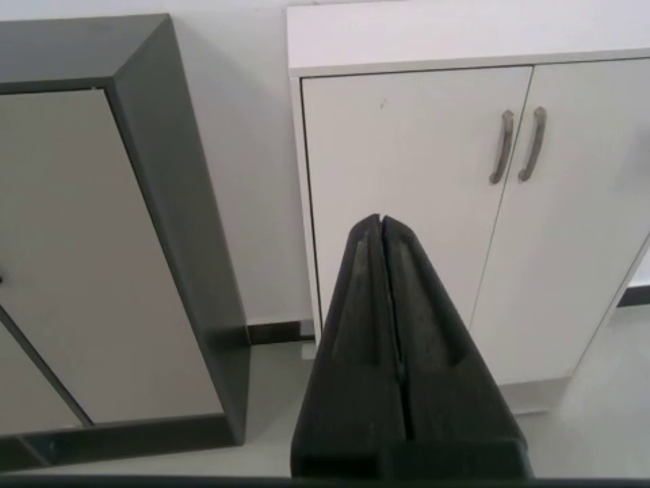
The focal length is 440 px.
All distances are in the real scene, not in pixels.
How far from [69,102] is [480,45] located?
38.4cm

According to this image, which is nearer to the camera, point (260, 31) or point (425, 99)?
point (425, 99)

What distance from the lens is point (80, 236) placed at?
0.495 metres

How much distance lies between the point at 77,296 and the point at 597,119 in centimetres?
62.3

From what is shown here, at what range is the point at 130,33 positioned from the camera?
50.9 centimetres

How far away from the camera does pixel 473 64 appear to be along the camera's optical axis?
0.401m

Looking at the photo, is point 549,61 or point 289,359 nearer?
point 549,61

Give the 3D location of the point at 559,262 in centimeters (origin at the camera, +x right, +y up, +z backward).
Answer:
(31.2, -2.4, -57.2)

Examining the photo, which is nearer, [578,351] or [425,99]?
[425,99]

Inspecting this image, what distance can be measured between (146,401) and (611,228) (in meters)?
0.708

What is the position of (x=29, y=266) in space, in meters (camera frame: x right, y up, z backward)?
(-0.336, -0.026, -0.516)

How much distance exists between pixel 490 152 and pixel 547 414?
61.4 centimetres

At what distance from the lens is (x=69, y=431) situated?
800 mm

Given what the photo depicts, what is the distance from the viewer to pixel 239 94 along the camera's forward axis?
0.648m

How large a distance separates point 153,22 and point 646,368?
1074 mm

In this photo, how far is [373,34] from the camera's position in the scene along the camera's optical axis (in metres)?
0.463

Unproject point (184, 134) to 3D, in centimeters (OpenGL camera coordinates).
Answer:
(-18.8, 14.7, -60.8)

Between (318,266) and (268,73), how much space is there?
0.959 feet

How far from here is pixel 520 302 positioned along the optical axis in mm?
619

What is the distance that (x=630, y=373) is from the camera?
0.875 metres

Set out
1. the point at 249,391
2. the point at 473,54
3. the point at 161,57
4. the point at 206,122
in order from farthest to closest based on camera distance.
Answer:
the point at 249,391 → the point at 206,122 → the point at 161,57 → the point at 473,54

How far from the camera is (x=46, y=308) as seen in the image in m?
0.559

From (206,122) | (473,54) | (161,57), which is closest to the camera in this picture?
(473,54)
